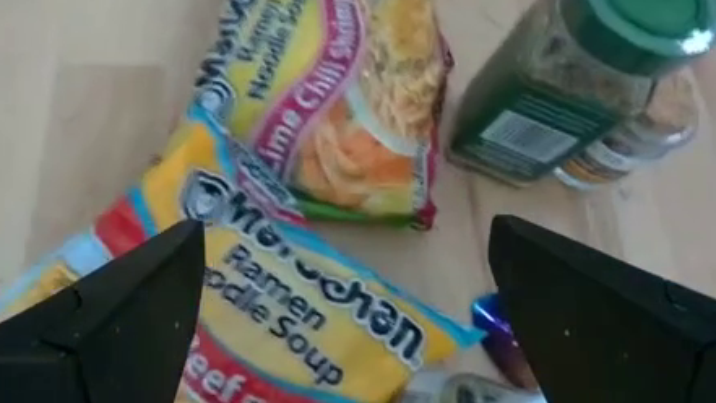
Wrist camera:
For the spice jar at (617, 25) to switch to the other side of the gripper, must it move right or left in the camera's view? Left.
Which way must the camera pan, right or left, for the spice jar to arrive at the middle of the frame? Right.
